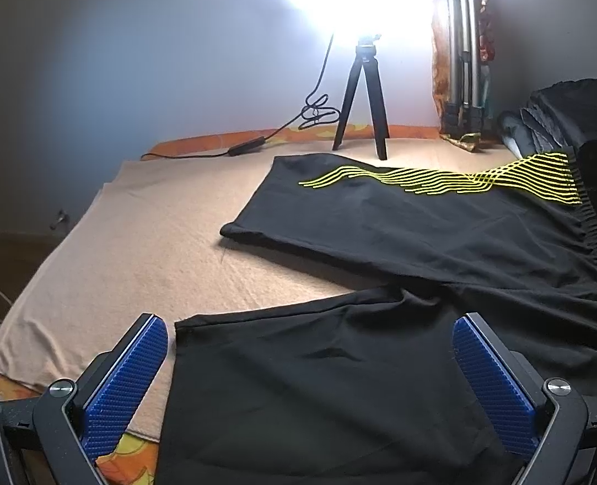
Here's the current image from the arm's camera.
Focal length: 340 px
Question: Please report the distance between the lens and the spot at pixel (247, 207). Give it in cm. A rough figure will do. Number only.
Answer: 43

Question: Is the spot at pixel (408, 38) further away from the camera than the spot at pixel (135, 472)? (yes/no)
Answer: Yes

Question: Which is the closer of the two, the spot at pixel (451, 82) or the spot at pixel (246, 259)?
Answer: spot at pixel (246, 259)

